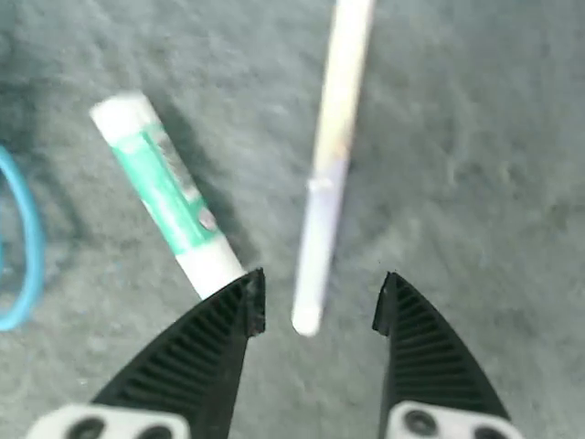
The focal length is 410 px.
Input: Give the 3D distance separating the pale stick located at 329,155 and the glue stick located at 169,196.
Output: roughly 0.062m
Input: Find the real distance, not the image one, between the point at 86,393 and the point at 225,365.
Output: roughly 0.132m
Input: Is the pale stick located at 329,155 less than 0.09m from the camera?
Output: no
Input: Who's farther from the camera here, the glue stick located at 169,196 or the point at 114,423?
Output: the glue stick located at 169,196
Input: Distance from camera to the point at 86,393 minus distance to the point at 476,372: what is it?
Output: roughly 0.100m
Input: I'd like the distance from the camera to the point at 225,365.
Output: roughly 0.094m
Input: How much farther from the viewer is the point at 276,302 than the point at 412,339?
Output: roughly 0.077m
